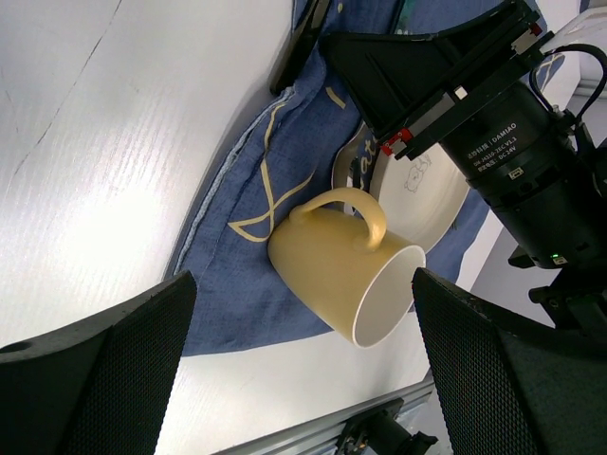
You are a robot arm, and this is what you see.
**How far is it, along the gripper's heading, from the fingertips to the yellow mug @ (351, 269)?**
0.05 m.

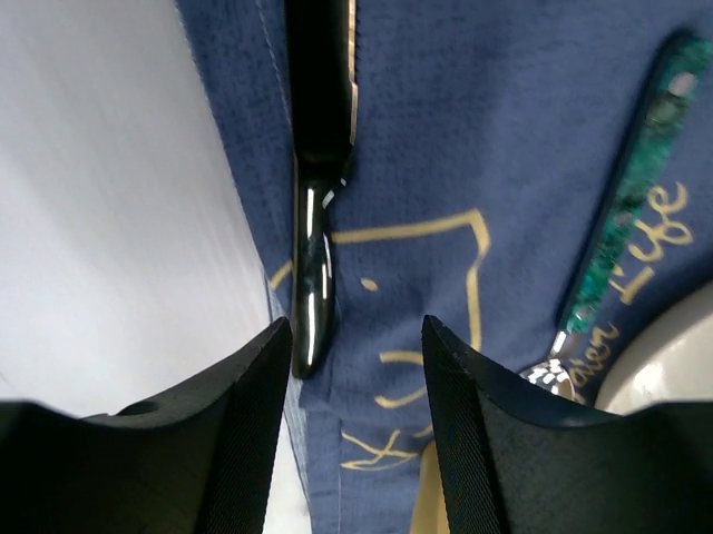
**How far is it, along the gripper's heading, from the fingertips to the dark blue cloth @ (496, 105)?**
0.04 m.

